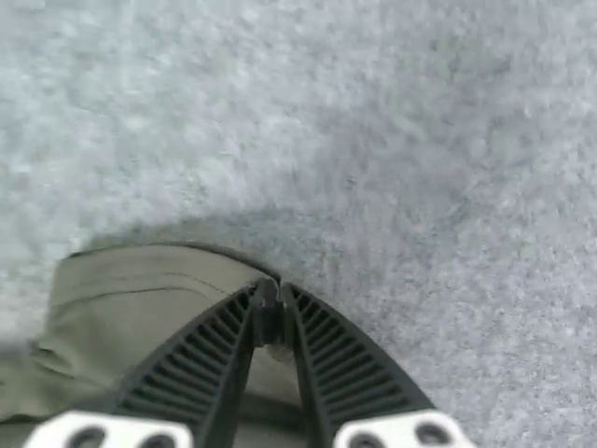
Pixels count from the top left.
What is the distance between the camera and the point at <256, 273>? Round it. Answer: Approximately 6 inches
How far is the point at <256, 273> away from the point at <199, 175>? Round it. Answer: Approximately 2 inches
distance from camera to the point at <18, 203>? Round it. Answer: Approximately 6 inches
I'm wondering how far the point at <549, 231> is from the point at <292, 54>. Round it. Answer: Approximately 5 inches
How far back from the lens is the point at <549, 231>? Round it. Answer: Approximately 7 inches
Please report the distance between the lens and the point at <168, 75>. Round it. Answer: Approximately 6 inches
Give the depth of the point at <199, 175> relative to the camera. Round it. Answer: Approximately 7 inches
